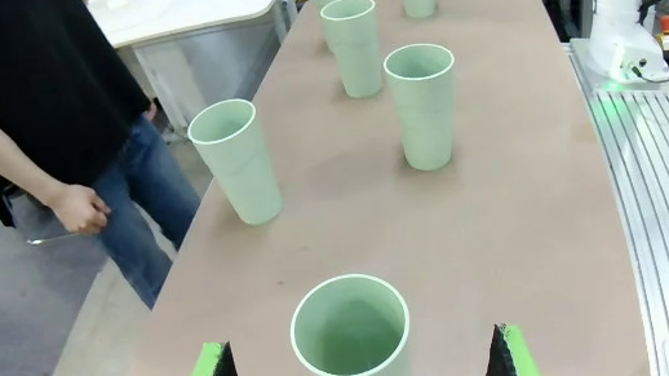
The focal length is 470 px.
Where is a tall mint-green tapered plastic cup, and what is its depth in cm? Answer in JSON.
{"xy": [227, 119], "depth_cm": 59.2}
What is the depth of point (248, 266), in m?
0.607
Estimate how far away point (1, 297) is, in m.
2.016
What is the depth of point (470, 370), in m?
0.451
